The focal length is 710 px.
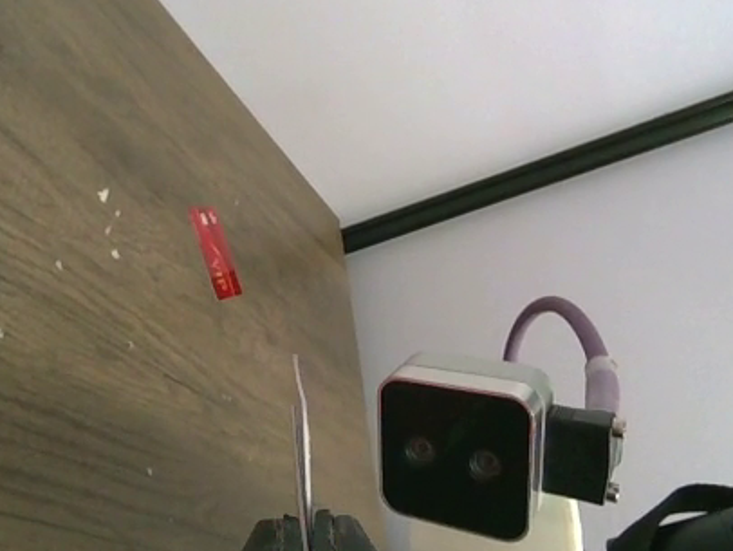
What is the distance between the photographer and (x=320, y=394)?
0.77 metres

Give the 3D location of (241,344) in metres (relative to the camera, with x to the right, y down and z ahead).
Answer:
(-0.112, 0.061, 0.623)

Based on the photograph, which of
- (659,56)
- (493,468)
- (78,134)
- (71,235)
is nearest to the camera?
(493,468)

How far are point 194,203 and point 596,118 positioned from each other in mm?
579

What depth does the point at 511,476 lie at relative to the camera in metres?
0.18

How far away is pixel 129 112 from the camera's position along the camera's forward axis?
56.7 centimetres

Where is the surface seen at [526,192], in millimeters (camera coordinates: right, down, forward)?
(221, -115, 1014)

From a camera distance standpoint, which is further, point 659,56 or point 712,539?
point 659,56

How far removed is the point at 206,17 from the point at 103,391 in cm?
45.5

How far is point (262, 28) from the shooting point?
0.75 meters

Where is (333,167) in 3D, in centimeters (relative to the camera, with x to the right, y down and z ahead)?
(-4.6, -14.5, 96.1)

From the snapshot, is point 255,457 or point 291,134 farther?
point 291,134

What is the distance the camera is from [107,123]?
1.741ft

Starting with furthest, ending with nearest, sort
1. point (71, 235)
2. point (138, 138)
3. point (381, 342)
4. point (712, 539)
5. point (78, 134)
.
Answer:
point (381, 342)
point (138, 138)
point (78, 134)
point (71, 235)
point (712, 539)

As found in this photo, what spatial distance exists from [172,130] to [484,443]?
0.52 meters

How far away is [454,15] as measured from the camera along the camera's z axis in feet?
2.57

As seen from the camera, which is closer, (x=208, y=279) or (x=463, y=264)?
(x=208, y=279)

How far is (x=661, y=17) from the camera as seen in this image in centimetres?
83.4

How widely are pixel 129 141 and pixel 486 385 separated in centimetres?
45.1

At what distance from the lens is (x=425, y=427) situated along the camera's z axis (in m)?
0.19

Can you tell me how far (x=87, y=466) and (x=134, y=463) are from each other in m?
0.04

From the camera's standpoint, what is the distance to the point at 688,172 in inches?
37.16

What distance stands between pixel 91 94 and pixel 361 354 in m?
0.57
